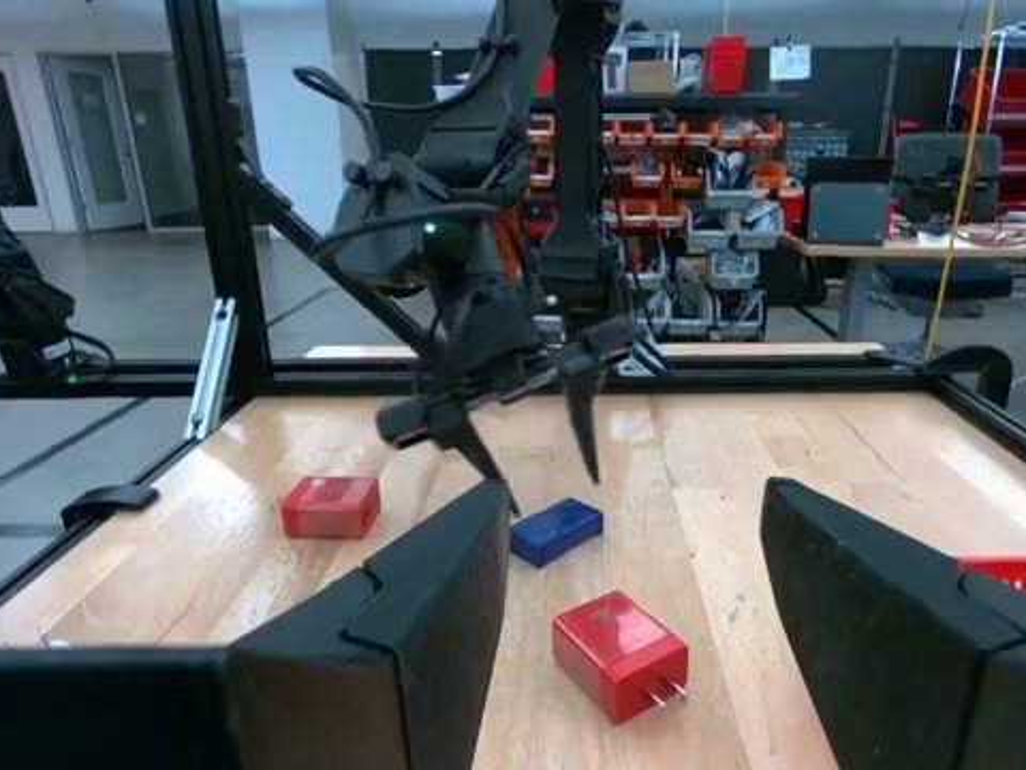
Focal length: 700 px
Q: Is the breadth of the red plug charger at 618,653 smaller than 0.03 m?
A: no
